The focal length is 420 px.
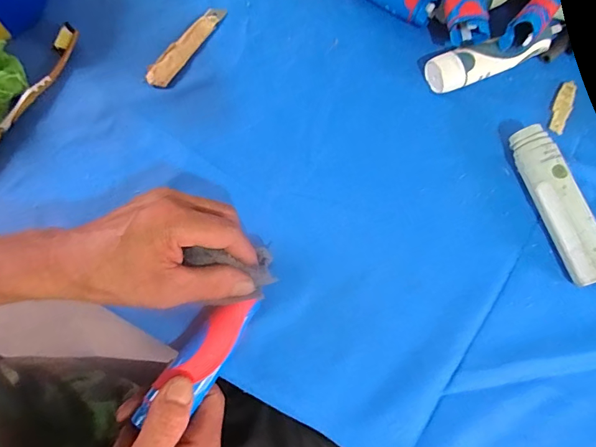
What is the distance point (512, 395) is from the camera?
1.095ft

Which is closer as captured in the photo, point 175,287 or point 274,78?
point 175,287

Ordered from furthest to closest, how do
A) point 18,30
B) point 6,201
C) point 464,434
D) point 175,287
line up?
point 18,30 > point 6,201 > point 464,434 > point 175,287

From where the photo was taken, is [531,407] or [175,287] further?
[531,407]

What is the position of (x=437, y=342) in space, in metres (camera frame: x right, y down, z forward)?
(0.113, 0.097, 0.343)

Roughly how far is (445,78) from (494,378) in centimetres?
26.7

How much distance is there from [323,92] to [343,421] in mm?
294

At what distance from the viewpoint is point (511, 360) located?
0.34 metres

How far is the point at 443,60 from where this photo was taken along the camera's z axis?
39.9cm

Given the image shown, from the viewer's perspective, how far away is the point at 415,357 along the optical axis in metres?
0.34

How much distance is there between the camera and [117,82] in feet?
1.32

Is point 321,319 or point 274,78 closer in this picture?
point 321,319

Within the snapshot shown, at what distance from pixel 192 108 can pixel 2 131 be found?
16.9 cm

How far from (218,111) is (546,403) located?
1.231 feet

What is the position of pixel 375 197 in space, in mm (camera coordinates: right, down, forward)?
(70, -23, 384)

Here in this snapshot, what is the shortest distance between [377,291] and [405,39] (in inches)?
10.30

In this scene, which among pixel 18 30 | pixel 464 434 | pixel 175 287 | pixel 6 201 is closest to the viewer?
pixel 175 287

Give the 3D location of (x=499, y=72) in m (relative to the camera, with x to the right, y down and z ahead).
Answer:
(0.199, -0.149, 0.417)

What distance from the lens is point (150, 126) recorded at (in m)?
0.40

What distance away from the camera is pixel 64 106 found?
0.40 metres

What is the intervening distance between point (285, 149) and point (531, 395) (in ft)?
0.95

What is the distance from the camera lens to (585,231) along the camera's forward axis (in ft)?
1.13

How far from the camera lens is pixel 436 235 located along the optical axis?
0.37 m
